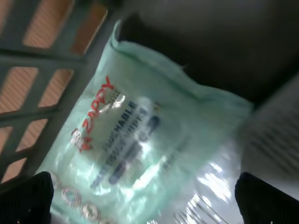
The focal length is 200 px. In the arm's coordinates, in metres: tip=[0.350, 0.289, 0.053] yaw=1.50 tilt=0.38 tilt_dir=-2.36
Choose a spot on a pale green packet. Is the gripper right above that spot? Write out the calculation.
Pale green packet: pixel (141, 118)
Going straight down, the gripper lands at: (147, 170)
Error right in the image ≈ -0.004 m
Error up in the image ≈ 0.029 m
Image right, in the arm's axes = (cos(yaw), sin(yaw)) = (cos(1.50), sin(1.50)) = (0.071, 0.997)
Image up, in the arm's axes = (-sin(yaw), cos(yaw)) = (-0.997, 0.071)
Move = error right * image right + error up * image up = -0.004 * (0.071, 0.997) + 0.029 * (-0.997, 0.071) = (-0.029, -0.002) m
Goal = tip + move = (0.350, 0.289) + (-0.029, -0.002) = (0.321, 0.287) m
Distance to move = sqrt((-0.029)^2 + (-0.002)^2) = 0.029 m
Lined up (within 0.02 m)? 0.029 >= 0.02, so no
